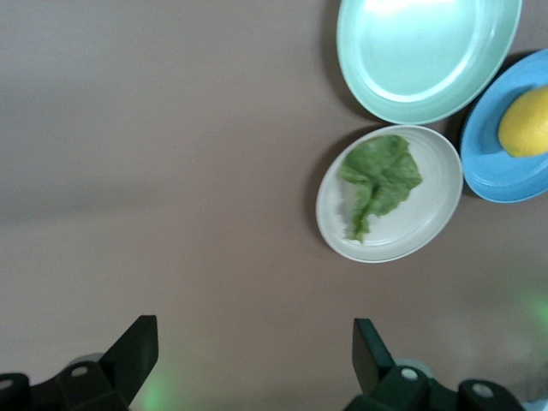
With the camera looking straight north, which compass direction, west or east, leads from the lemon at x=524, y=123 toward the lettuce at x=381, y=167? Answer: west
After a horizontal flip of the picture, would the lettuce at x=381, y=167 sit further to the right or left than the lemon at x=524, y=123? Answer: right
